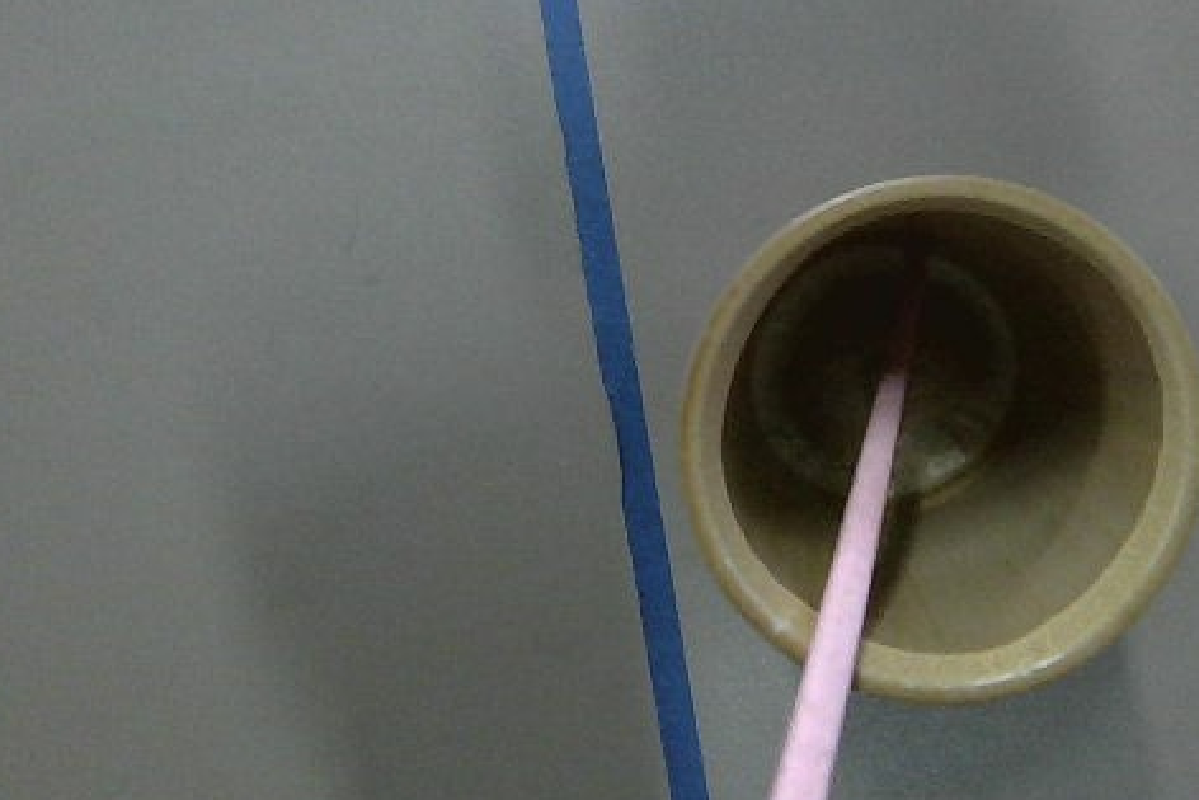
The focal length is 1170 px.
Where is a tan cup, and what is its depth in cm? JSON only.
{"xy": [1055, 506], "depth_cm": 23.4}
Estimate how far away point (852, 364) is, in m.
0.301
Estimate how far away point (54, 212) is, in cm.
31.9
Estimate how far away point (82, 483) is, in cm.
31.9
